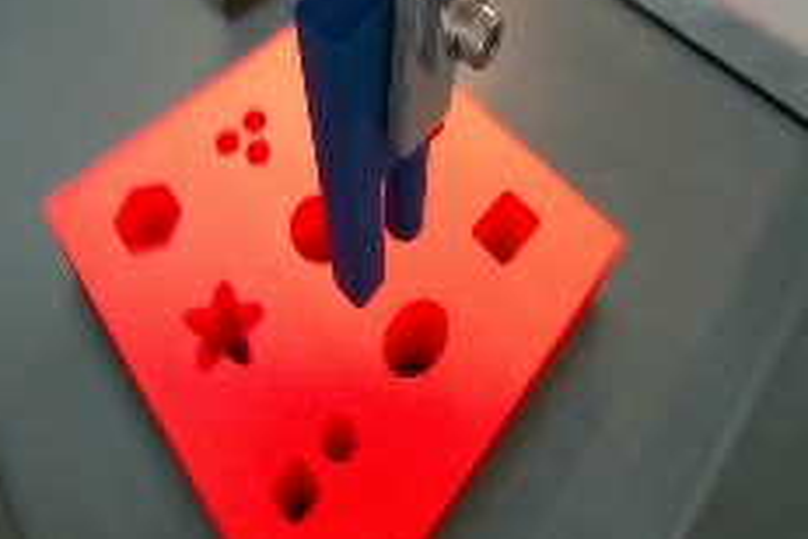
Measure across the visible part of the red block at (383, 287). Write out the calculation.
True size: about 23.1 cm
Opposite edges: (170, 443), (546, 169)
Size in pixels = sqrt((546 - 170)^2 + (443 - 169)^2) = 465 px
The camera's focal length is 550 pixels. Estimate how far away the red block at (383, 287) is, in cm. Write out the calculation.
Distance = focal length * true size / size in pixels = 550 * 23.1 / 465 = 27.3 cm
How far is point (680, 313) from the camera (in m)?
0.335
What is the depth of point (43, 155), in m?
0.383
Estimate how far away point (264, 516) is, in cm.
22.7
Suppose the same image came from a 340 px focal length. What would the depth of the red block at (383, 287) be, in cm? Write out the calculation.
Distance = focal length * true size / size in pixels = 340 * 23.1 / 465 = 16.9 cm
